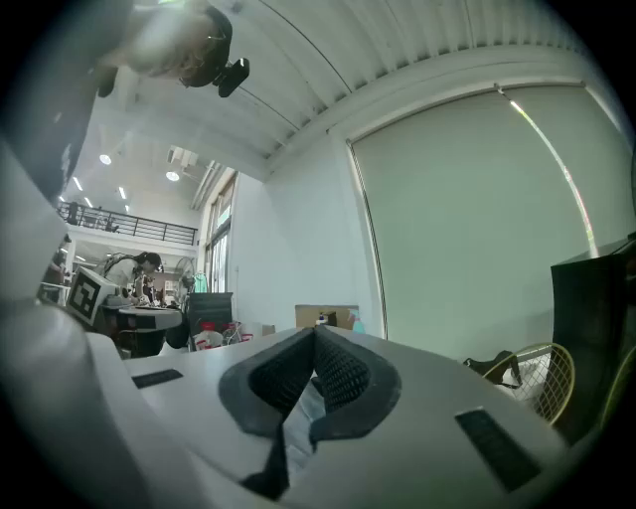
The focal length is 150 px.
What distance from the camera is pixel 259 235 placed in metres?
1.912

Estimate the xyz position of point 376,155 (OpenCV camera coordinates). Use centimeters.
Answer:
(54.3, -87.8, 119.9)

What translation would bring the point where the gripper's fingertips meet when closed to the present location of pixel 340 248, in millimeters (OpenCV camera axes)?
(186, -79, 1032)

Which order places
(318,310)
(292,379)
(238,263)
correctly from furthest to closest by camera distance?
(238,263) → (318,310) → (292,379)

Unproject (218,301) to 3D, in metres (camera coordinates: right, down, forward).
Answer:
(-1.111, 0.567, 1.483)

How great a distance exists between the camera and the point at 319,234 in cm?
128.0

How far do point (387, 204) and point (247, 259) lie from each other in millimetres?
1872

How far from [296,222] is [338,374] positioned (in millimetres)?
1464

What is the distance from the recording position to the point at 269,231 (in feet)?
5.799

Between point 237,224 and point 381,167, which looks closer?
point 381,167

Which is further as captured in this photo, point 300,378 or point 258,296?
point 258,296

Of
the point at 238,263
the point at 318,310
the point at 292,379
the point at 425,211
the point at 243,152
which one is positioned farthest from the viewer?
the point at 238,263

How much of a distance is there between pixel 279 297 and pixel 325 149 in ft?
5.219

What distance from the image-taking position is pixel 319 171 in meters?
1.365

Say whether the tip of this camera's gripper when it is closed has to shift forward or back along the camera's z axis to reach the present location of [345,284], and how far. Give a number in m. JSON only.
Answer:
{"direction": "forward", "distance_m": 0.968}

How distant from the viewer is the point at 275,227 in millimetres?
1696

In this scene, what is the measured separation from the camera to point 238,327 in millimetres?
1437

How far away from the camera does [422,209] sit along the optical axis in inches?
37.01

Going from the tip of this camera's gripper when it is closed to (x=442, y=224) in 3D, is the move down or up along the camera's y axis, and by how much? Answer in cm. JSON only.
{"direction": "up", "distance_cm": 23.8}

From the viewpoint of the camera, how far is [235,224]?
2.529 metres

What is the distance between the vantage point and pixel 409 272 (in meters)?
0.961

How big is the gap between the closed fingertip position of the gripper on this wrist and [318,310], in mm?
1155

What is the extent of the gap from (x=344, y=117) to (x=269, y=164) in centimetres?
109.5

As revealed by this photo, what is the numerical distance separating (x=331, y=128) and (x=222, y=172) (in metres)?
4.081

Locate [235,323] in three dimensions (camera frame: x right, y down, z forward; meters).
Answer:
(-0.924, 0.817, 1.495)

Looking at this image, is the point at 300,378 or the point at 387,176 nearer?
the point at 300,378

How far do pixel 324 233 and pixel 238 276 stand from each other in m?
1.695
